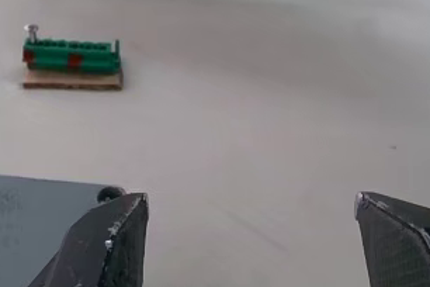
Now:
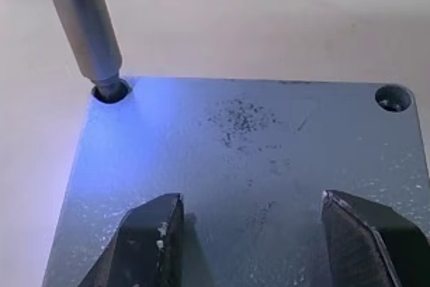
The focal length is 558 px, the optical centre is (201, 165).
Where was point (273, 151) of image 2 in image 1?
[13, 230]
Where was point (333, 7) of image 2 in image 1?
[153, 120]
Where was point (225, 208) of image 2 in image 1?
out of view
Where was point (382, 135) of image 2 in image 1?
hidden
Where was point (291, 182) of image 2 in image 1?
[19, 252]
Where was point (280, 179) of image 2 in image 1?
[11, 250]
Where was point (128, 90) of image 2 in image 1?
out of view
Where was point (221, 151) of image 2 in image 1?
out of view
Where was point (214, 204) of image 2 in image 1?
out of view
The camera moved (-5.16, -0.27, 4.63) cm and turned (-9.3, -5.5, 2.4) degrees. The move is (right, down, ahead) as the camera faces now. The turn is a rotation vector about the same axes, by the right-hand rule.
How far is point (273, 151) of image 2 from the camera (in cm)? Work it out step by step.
Match in image 1: (13, 230)
Lens distortion: small
With the camera's turn undone = (13, 230) rotated by (9.3, 5.5, -2.4) degrees = (73, 145)
Shift in x = 73 - 273 = -200 px
Pixels from centre = 73 - 201 = -128 px
Depth = (focal length * move right - pixels from centre * move ahead) / shift = (558 * (-5.16) - (-128) * 4.63) / (-200) = (-2879.28 - (-592.64)) / (-200) = -2286.64 / (-200) = 11.4 cm
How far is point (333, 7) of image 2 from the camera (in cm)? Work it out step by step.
Match in image 1: (153, 120)
Lens distortion: small
With the camera's turn undone = (153, 120) rotated by (9.3, 5.5, -2.4) degrees = (202, 28)
Shift in x = 202 - 333 = -131 px
Pixels from centre = 202 - 201 = 1 px
Depth = (focal length * move right - pixels from centre * move ahead) / shift = (558 * (-5.16) - 1 * 4.63) / (-131) = (-2879.28 - 4.63) / (-131) = -2883.91 / (-131) = 22.0 cm
